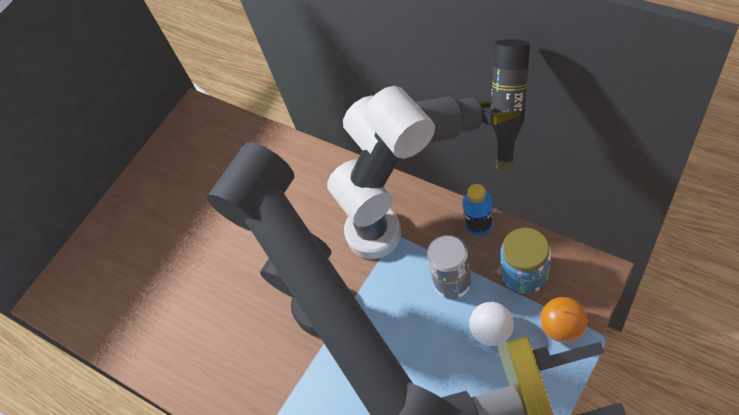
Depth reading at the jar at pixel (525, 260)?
Around 1157 millimetres.
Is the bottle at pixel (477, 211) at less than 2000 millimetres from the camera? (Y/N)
Y.
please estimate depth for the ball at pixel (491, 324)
Around 1149 millimetres.
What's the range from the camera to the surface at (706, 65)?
Around 1120 millimetres.
